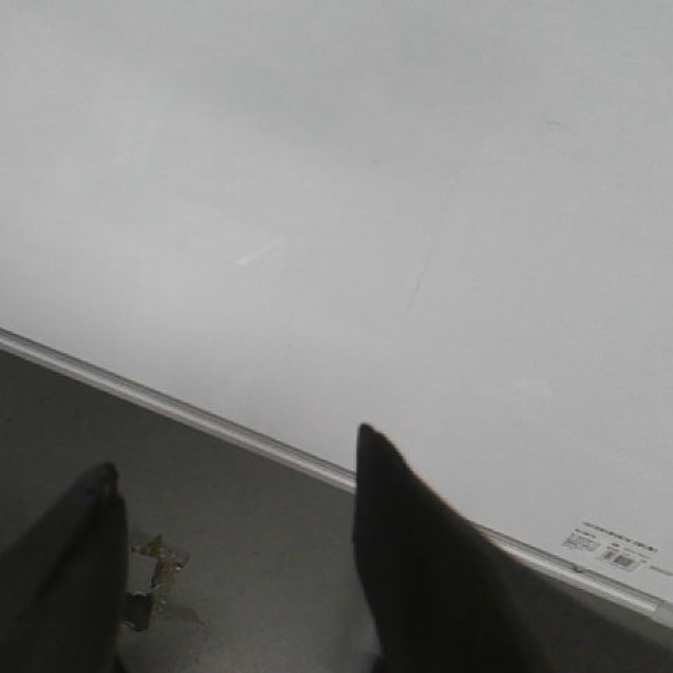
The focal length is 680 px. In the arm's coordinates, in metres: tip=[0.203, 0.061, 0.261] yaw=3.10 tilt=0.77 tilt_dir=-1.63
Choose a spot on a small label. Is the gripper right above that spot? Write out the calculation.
Small label: at (603, 551)
Where the gripper would land: (232, 607)
Gap right in the image ~ 0.212 m
Gap up in the image ~ 0.014 m
Image right, in the arm's axes = (cos(yaw), sin(yaw)) = (cos(3.10), sin(3.10)) = (-0.999, 0.042)
Image up, in the arm's axes = (-sin(yaw), cos(yaw)) = (-0.042, -0.999)
Move = gap right * image right + gap up * image up = 0.212 * (-0.999, 0.042) + 0.014 * (-0.042, -0.999) = (-0.212, -0.005) m
Target = tip + move = (0.203, 0.061) + (-0.212, -0.005) = (-0.009, 0.056) m
Length of the move = sqrt((-0.212)**2 + (-0.005)**2) = 0.212 m
Lined up (within 0.02 m)? 0.212 >= 0.02, so no
